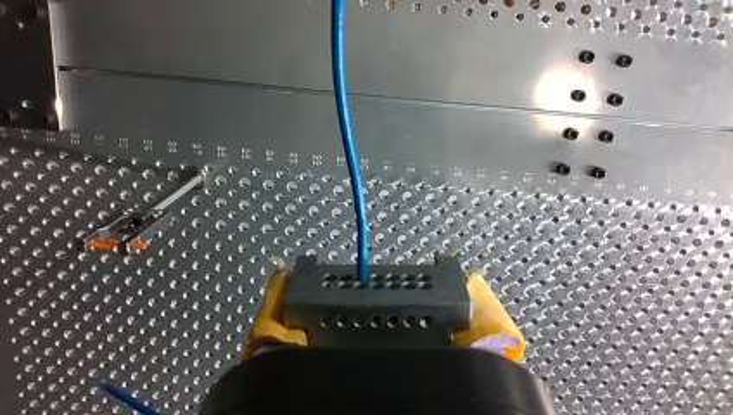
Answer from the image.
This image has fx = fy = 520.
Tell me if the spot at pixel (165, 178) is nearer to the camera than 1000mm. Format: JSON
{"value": true}

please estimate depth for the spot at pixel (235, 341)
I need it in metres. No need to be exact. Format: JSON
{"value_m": 0.49}

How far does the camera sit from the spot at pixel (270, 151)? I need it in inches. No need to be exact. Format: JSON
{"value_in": 17}

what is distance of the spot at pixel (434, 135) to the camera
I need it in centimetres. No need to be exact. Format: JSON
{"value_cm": 43}

